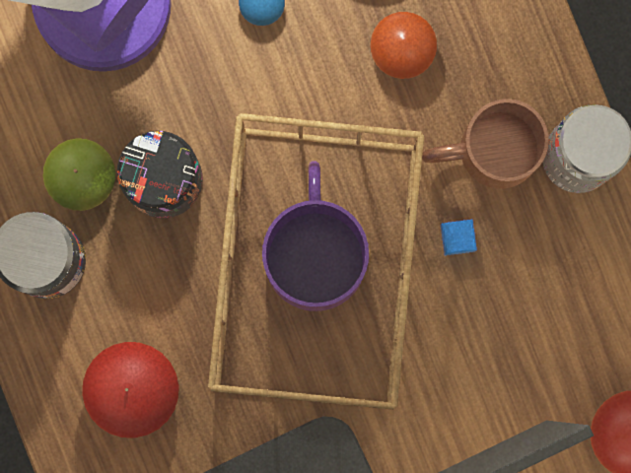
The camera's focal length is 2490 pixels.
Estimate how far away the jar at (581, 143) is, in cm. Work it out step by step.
True size ≈ 6.0 cm
Edge pixels: (560, 122), (613, 175)
Size in the image = √((613 - 560)² + (175 - 122)²) = 75 px
Depth = focal length · true size / size in the image = 2490 · 6.0 / 75 = 199.2 cm
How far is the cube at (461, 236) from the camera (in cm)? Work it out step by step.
True size ≈ 2.7 cm
Edge pixels: (443, 239), (474, 235)
Size in the image = √((474 - 443)² + (239 - 235)²) = 31 px
Depth = focal length · true size / size in the image = 2490 · 2.7 / 31 = 216.9 cm
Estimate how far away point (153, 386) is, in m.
2.060
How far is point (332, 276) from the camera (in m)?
2.132
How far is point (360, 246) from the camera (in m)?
2.133
